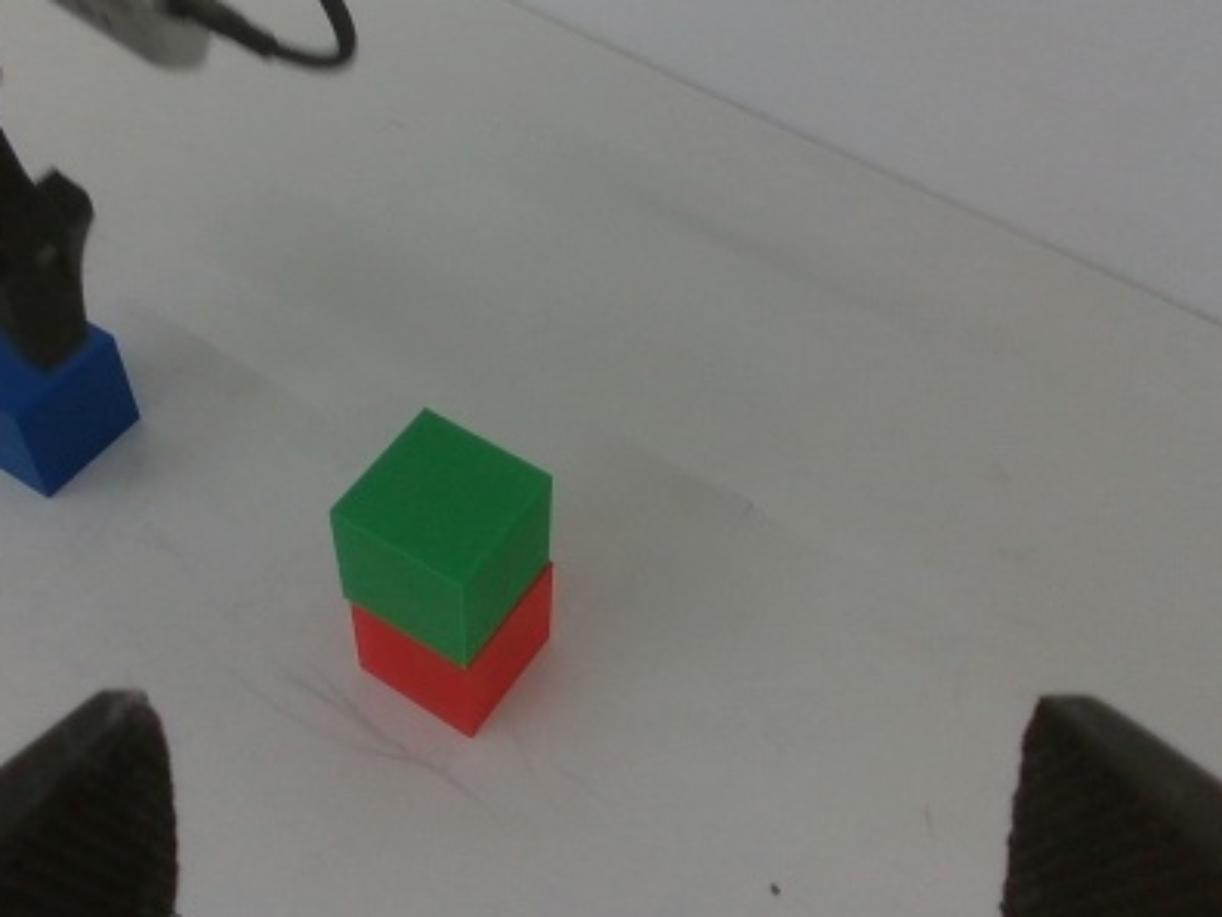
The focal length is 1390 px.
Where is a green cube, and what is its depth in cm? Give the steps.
Location: (445, 510)
Endpoints: (389, 621), (492, 445)
Size in the image = √((492 − 389)² + (621 − 445)²) = 204 px
Actual size ≈ 6.8 cm
Depth = focal length × actual size / size in the image = 1390 × 6.8 / 204 = 46.3 cm
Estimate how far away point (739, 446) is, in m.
0.571
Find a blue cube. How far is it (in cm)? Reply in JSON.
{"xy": [35, 418], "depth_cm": 51.3}
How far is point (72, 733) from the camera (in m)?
0.105
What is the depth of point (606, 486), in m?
0.556
